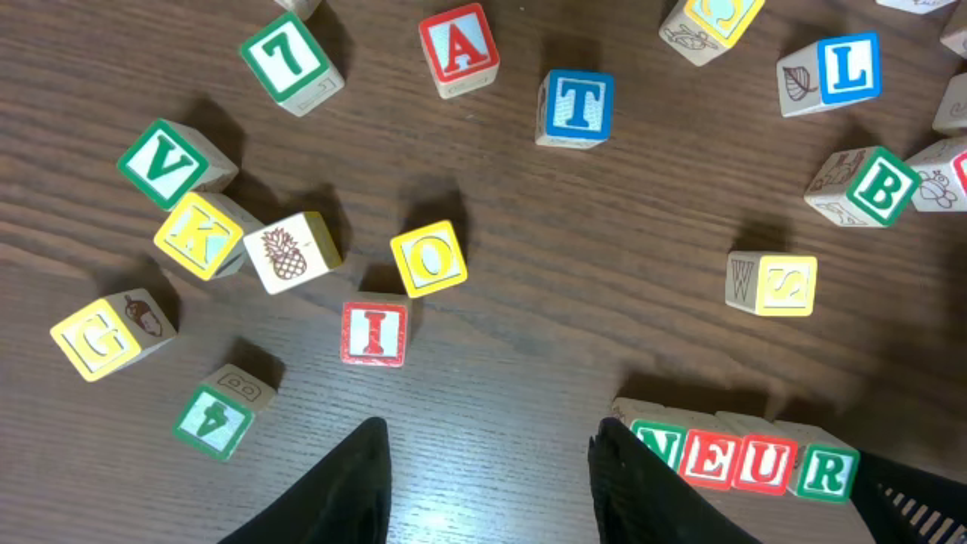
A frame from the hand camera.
Question: If a sideways scanning beam hits the yellow block at (95,340) after the yellow-faced cube at (428,256), is it travelling toward the right or left?
Answer: Left

Question: Suppose the picture is rotated 270 degrees counterclockwise. Is the blank yellow cube at (200,234) then in the bottom or top half?
Answer: Top

Question: If the blank yellow cube at (200,234) slid straight toward the gripper, which way would it move across this image, right or left?
Answer: Right

Question: In this frame rotated by 180 degrees, is the yellow-faced cube at (428,256) to the left or right of the yellow block at (95,340)?
Answer: Left

